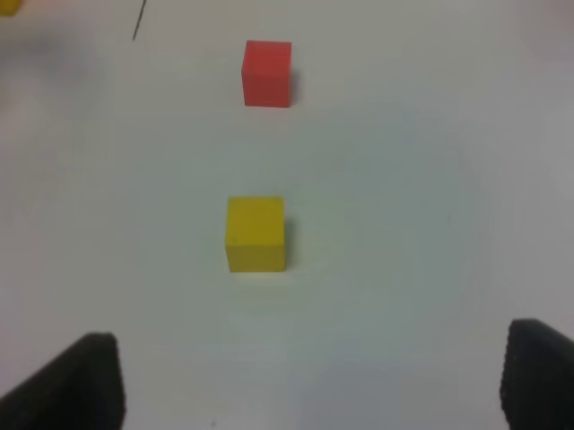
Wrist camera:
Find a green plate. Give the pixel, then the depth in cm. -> green plate not visible
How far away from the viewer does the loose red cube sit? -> 45.1 cm
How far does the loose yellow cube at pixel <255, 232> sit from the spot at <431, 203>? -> 14.9 cm
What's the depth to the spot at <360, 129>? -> 46.7 cm
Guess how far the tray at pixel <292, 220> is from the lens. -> not visible
